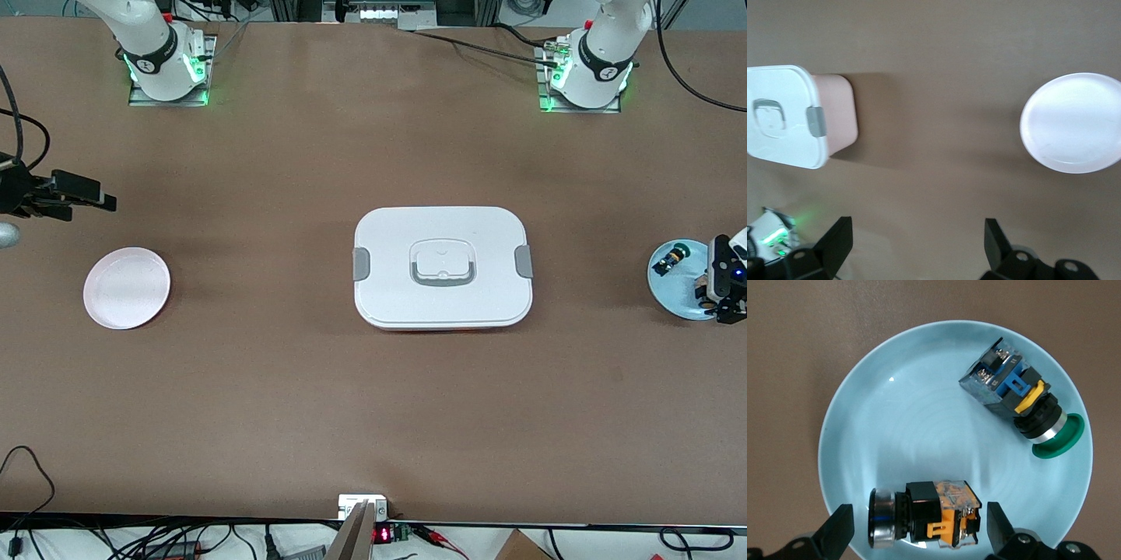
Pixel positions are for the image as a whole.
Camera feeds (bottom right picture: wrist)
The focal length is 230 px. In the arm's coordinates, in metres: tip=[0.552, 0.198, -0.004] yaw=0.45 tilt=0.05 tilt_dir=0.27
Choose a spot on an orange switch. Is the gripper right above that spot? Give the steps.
Orange switch: pixel (925, 514)
Where the gripper would land: (921, 507)
Gap right in the image ≈ 0.003 m
Gap up in the image ≈ 0.012 m (measured in the arm's xy plane; from this camera angle, the point appears below the landing spot)
Image right, in the arm's axes = (cos(yaw), sin(yaw)) = (cos(0.45), sin(0.45)) = (0.900, 0.435)
Image up, in the arm's axes = (-sin(yaw), cos(yaw)) = (-0.435, 0.900)
Move = gap right * image right + gap up * image up = 0.003 * (0.900, 0.435) + 0.012 * (-0.435, 0.900) = (-0.003, 0.012) m
New position = tip + move = (0.552, 0.198) + (-0.003, 0.012) = (0.549, 0.210) m
Distance to move = sqrt((-0.003)^2 + 0.012^2) = 0.012 m
Lined up (within 0.02 m)? 0.012 < 0.02, so yes
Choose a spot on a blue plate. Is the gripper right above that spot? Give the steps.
Blue plate: pixel (923, 431)
Where the gripper would land: (921, 507)
Gap right in the image ≈ 0.003 m
Gap up in the image ≈ 0.054 m
Image right, in the arm's axes = (cos(yaw), sin(yaw)) = (cos(0.45), sin(0.45)) = (0.900, 0.435)
Image up, in the arm's axes = (-sin(yaw), cos(yaw)) = (-0.435, 0.900)
Move = gap right * image right + gap up * image up = 0.003 * (0.900, 0.435) + 0.054 * (-0.435, 0.900) = (-0.021, 0.050) m
New position = tip + move = (0.552, 0.198) + (-0.021, 0.050) = (0.531, 0.248) m
Distance to move = sqrt((-0.021)^2 + 0.050^2) = 0.054 m
Lined up (within 0.02 m)? 0.054 >= 0.02, so no
